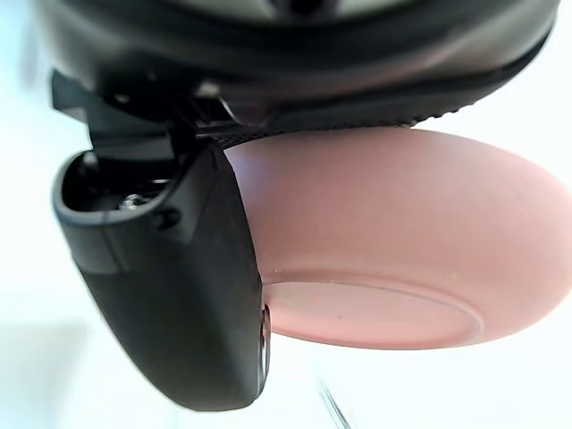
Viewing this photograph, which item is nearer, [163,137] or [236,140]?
[163,137]

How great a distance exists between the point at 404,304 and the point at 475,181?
0.06m

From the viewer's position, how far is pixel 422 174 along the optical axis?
0.251 feet

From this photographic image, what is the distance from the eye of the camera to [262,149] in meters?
0.08

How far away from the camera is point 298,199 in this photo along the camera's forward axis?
7.8cm

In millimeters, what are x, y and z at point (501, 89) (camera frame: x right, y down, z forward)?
(276, -171, 352)

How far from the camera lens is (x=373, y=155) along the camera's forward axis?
78 mm

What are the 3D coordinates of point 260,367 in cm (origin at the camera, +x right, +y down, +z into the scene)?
(-0.9, 4.4, 7.9)

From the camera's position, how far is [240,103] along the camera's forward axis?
0.05 metres

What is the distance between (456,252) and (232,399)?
74mm

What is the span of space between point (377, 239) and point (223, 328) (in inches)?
1.84

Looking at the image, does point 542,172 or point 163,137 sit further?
point 542,172

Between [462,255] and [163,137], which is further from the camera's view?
[462,255]

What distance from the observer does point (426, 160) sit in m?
0.08

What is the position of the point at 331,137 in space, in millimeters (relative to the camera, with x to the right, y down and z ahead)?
(12, -25, 81)

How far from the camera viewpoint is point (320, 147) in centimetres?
8.0

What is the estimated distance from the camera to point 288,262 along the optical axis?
79mm

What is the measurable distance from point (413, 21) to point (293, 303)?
0.12 m

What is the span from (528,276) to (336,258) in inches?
2.29

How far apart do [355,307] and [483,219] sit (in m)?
0.07

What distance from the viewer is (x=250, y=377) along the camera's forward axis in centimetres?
7.2
